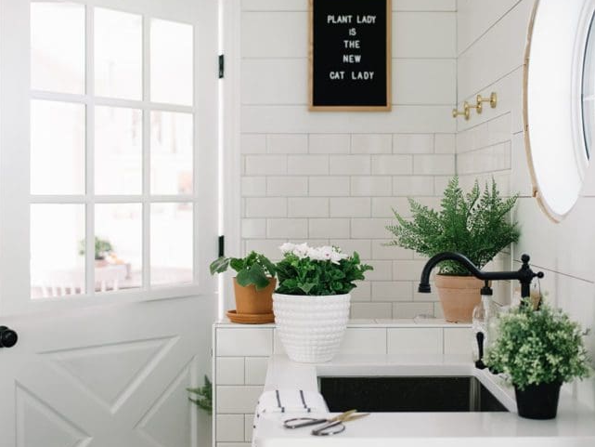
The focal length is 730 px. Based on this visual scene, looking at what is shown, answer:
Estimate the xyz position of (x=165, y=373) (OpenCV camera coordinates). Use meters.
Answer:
(-0.52, 0.59, 2.91)

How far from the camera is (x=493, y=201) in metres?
2.23

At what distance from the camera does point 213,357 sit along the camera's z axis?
7.20 feet

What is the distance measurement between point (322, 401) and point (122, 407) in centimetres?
140

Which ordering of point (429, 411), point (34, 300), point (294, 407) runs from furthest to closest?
point (34, 300) → point (429, 411) → point (294, 407)

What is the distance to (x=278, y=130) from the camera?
3081 mm

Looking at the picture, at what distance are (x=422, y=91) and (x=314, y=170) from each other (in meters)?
0.57

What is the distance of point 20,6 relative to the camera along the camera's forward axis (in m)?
2.51

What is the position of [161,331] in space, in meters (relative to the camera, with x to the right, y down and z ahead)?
(-0.54, 0.42, 2.90)

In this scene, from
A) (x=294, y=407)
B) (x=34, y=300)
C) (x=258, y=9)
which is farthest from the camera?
(x=258, y=9)

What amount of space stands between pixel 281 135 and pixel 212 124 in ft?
0.97

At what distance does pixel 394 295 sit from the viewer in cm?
311

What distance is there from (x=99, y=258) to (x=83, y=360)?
12.2 ft

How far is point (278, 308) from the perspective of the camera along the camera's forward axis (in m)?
2.08

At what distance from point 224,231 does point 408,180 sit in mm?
810

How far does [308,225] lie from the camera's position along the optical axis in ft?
10.2

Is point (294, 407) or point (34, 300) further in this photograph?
point (34, 300)

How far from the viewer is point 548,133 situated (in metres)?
2.07

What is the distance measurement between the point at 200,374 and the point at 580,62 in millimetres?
1868

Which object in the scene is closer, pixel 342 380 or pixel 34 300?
pixel 342 380

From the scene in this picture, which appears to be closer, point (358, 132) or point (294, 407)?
point (294, 407)

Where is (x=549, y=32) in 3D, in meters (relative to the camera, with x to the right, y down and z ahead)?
(0.70, -0.53, 2.01)

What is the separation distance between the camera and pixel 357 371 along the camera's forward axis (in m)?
2.05
